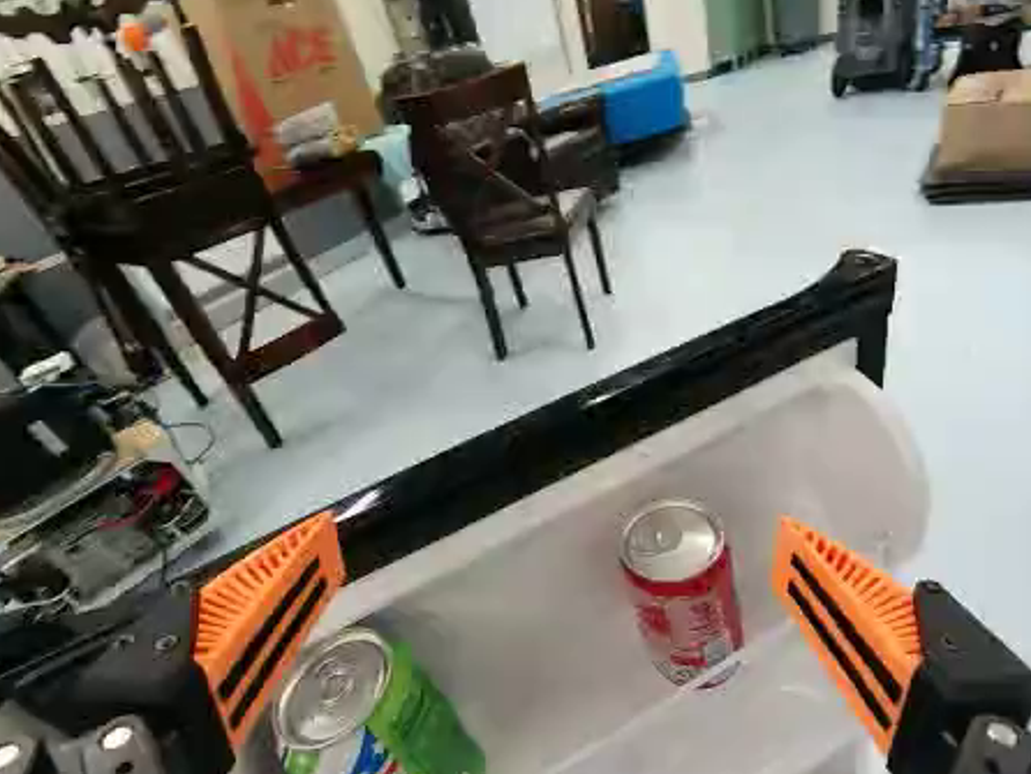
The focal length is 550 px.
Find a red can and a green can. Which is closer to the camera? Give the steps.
Red can: pixel (687, 604), depth ≈ 26.9 cm
Green can: pixel (408, 754), depth ≈ 23.8 cm
Compare the depths: 23.8 < 26.9
Closer: green can
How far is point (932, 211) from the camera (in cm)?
219.0
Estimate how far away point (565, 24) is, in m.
6.085
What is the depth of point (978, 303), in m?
1.637
